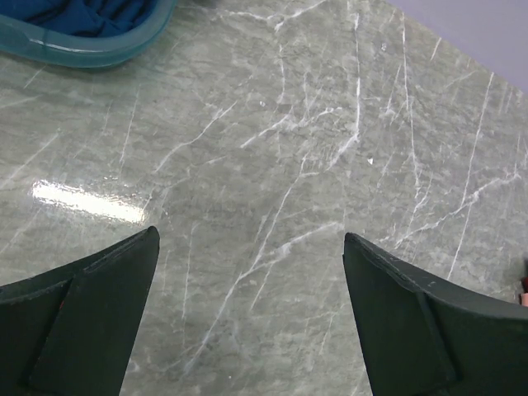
the teal plastic basket at (22, 39) lateral offset relative to the gripper: 17.1 centimeters to the left
the cloth at (85, 18) sideways correction: 15.9 centimeters to the left
forward gripper travel left to the teal plastic basket at (22, 39): 15.5 centimeters
lens-to-cloth at (85, 18) distance: 29.1 centimeters
